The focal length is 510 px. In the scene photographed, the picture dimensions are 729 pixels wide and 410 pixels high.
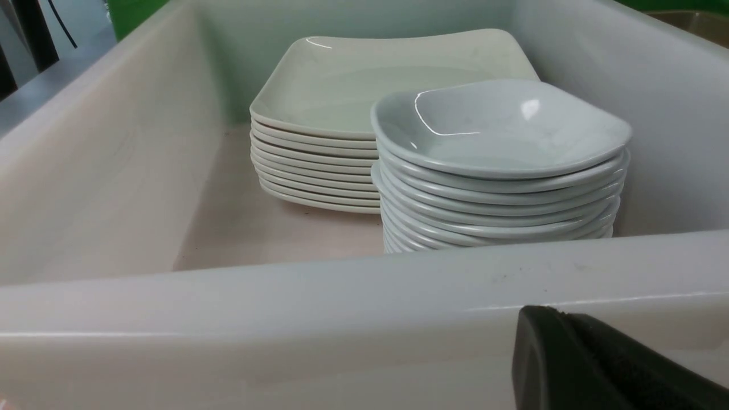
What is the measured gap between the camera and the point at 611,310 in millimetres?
142

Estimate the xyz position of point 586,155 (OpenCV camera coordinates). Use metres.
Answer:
(0.110, -0.028, 0.258)

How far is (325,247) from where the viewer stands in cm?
40.0

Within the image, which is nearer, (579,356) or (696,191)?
(579,356)

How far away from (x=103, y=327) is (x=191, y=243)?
285mm

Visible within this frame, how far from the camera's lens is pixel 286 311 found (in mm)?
143

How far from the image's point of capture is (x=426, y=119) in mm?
308

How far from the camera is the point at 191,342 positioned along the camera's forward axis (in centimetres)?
13.8

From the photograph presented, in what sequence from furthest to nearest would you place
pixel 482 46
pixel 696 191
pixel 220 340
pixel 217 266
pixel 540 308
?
1. pixel 482 46
2. pixel 217 266
3. pixel 696 191
4. pixel 220 340
5. pixel 540 308

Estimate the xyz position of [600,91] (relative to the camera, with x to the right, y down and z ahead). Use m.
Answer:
(0.183, -0.094, 0.405)

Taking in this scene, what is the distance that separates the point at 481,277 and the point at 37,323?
0.407ft

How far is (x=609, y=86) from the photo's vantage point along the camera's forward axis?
0.39 metres

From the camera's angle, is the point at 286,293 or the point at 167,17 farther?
the point at 167,17

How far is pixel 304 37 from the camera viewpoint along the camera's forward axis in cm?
56.7

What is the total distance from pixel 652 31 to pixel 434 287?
11.93 inches

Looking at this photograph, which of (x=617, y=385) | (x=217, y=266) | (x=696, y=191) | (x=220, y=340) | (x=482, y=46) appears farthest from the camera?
(x=482, y=46)

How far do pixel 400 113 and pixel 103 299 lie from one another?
198 millimetres

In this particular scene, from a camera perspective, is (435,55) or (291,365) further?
(435,55)

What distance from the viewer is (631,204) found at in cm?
36.8

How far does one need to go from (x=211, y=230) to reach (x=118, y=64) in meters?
0.14

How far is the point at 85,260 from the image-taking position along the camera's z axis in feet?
0.95

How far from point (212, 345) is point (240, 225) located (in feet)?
0.99

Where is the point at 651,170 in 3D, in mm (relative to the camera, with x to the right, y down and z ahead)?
(191, -27, 346)
